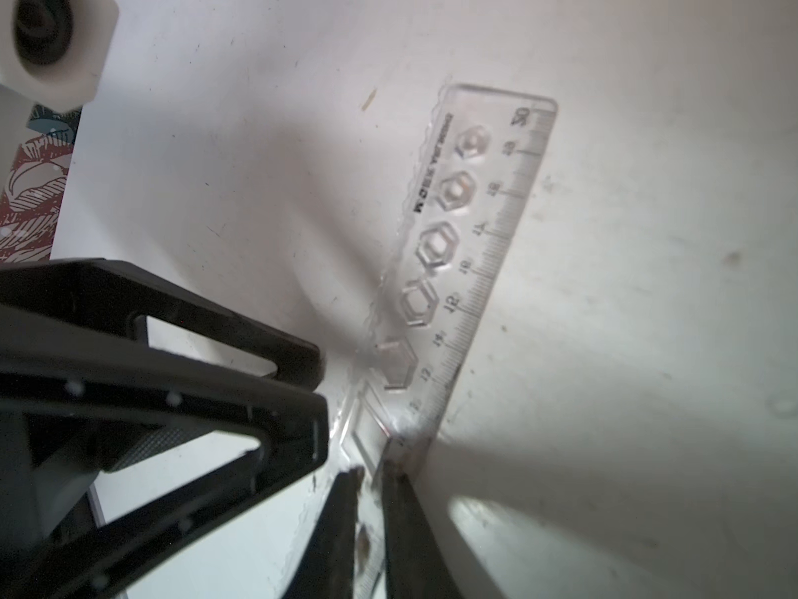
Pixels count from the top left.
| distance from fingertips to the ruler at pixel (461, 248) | 7 centimeters |
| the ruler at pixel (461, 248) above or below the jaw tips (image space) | above |
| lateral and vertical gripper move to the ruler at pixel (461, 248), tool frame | 3 centimeters to the right, 6 centimeters up |
